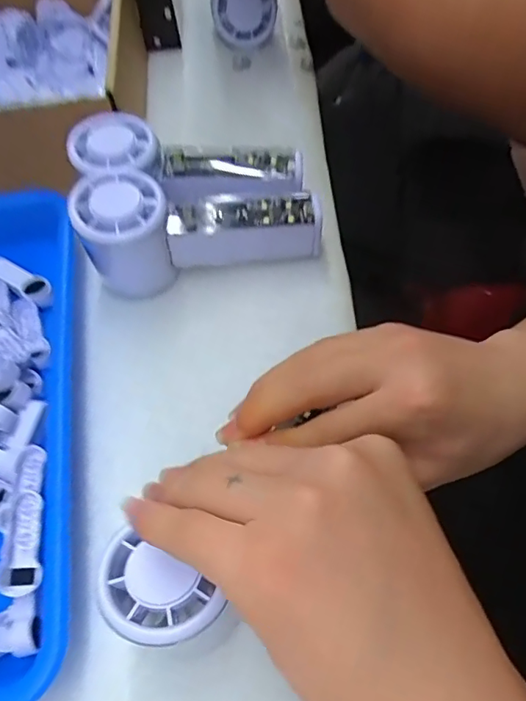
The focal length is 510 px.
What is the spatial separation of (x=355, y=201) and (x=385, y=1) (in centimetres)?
22.9

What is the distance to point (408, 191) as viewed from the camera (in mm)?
561

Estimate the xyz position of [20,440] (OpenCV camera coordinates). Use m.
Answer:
(-0.134, 0.055, 0.295)

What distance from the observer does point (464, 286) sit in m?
0.619

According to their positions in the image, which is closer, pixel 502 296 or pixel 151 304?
pixel 151 304

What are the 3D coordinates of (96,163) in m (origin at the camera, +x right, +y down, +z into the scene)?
(-0.103, -0.113, 0.366)

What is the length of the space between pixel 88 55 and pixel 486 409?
0.440 meters

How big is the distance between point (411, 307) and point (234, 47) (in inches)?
13.81

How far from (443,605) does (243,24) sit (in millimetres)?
534

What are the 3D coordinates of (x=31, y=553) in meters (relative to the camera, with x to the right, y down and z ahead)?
(-0.114, 0.104, 0.252)

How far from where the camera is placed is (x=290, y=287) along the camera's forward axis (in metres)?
0.362

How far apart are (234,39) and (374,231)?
0.230m

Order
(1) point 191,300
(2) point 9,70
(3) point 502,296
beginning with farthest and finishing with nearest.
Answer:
(3) point 502,296 → (2) point 9,70 → (1) point 191,300

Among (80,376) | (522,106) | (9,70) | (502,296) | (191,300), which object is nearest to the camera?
(80,376)

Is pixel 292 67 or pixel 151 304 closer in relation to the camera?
pixel 151 304

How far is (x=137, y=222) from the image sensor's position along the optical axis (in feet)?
1.088

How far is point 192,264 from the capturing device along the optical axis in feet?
1.216

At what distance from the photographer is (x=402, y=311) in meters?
0.700

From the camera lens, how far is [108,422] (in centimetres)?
31.4

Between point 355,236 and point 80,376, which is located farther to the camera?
point 355,236

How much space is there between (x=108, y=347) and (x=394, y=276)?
1.387 ft

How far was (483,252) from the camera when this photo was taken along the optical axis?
572 mm

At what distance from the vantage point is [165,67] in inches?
21.91
